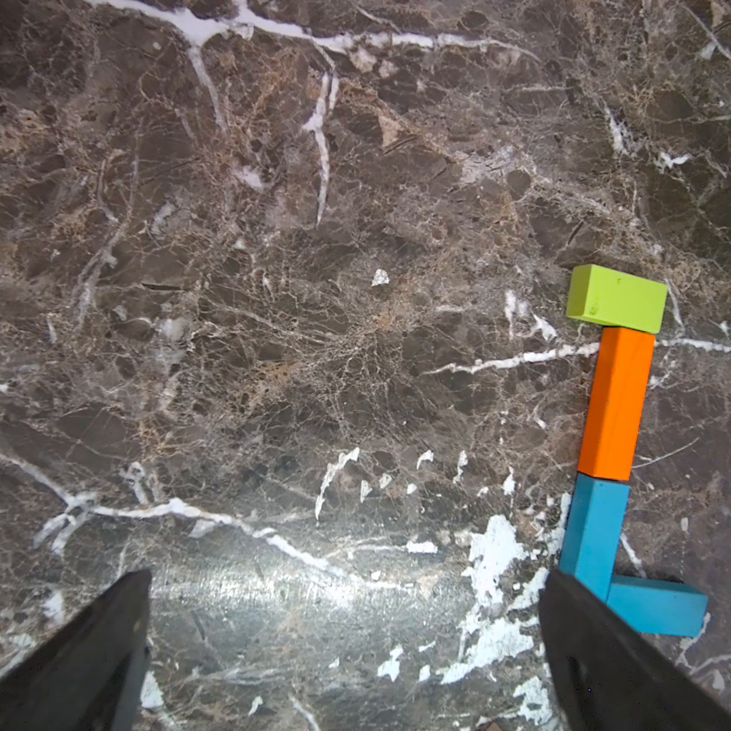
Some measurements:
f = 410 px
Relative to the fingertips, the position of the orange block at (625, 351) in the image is higher.
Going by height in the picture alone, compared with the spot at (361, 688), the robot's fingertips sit higher.
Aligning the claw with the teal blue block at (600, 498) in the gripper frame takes 16 cm to the right and 10 cm down.
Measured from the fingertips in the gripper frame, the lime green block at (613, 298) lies 16 cm to the right, 1 cm up and 18 cm forward.
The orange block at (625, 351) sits 24 cm from the gripper's fingertips.
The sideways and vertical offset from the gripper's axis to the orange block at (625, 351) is 17 cm to the right and 2 cm down.
